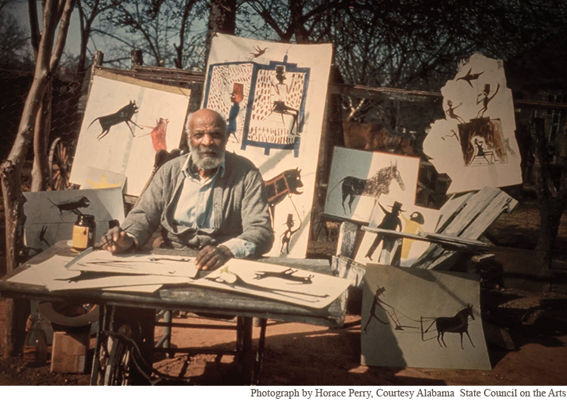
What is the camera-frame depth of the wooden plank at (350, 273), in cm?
401.2
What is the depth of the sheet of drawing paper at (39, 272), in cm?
177.9
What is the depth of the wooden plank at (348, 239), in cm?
417.2
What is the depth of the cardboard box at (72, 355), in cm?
287.9
